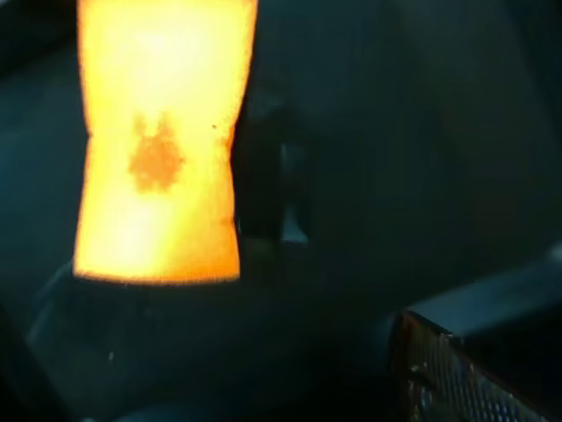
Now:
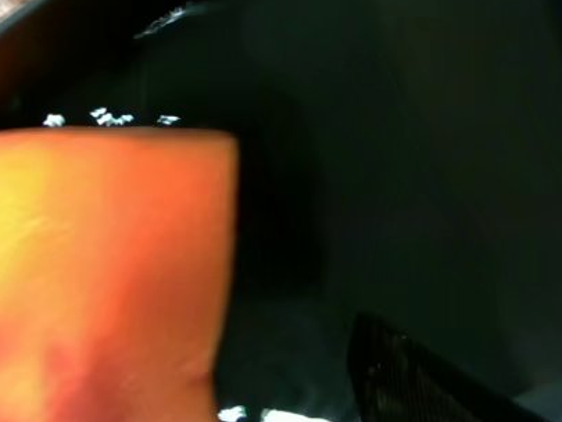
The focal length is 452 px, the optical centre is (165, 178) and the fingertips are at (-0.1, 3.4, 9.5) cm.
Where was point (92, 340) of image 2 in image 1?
[161, 111]
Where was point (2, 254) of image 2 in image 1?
[117, 54]
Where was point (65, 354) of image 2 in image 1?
[145, 119]
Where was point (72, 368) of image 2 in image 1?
[148, 129]
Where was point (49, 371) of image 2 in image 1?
[136, 124]
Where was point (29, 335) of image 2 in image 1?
[125, 105]
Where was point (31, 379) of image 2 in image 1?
[125, 129]
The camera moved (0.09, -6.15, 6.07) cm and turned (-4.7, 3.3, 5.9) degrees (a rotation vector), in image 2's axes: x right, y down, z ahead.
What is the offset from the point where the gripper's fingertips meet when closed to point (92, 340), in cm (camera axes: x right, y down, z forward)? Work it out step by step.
Same point in image 1: (161, 111)
Lens distortion: small
With the camera's turn undone = (161, 111) rotated by (4.7, -3.3, -5.9) degrees = (126, 75)
Shift in y = 75 − 340 = -265 px
Pixels from centre = 75 − 178 = -103 px
Depth = (focal length × move down − pixels from centre × move ahead) / shift = (452 × (-6.15) − (-103) × 6.07) / (-265) = (-2779.8 − (-625.21)) / (-265) = -2154.59 / (-265) = 8.1 cm
Right of the camera = (x − centre x) × depth / focal length = (92 − 165) × 8.1 / 452 = -1.3 cm
Down from the camera = (y − centre y) × depth / focal length = (340 − 178) × 8.1 / 452 = 2.9 cm
Offset = (right, down, depth) − fingertips = (-1.3, 2.9, 8.1) − (-0.1, 3.4, 9.5) = (-1.2, -0.5, -1.4) cm
Is that point where the fingertips would close? yes
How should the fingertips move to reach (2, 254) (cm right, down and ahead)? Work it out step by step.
Same point in image 1: (117, 54)
Lens distortion: small
With the camera's turn undone = (117, 54) rotated by (4.7, -3.3, -5.9) degrees = (74, 19)
Shift in y = 19 − 254 = -235 px
Pixels from centre = 19 − 178 = -159 px
Depth = (focal length × move down − pixels from centre × move ahead) / shift = (452 × (-6.15) − (-159) × 6.07) / (-235) = (-2779.8 − (-965.13)) / (-235) = -1814.67 / (-235) = 7.7 cm
Right of the camera = (x − centre x) × depth / focal length = (2 − 165) × 7.7 / 452 = -2.8 cm
Down from the camera = (y − centre y) × depth / focal length = (254 − 178) × 7.7 / 452 = 1.3 cm
Offset = (right, down, depth) − fingertips = (-2.8, 1.3, 7.7) − (-0.1, 3.4, 9.5) = (-2.7, -2.1, -1.8) cm
Is that point where the fingertips would close? no
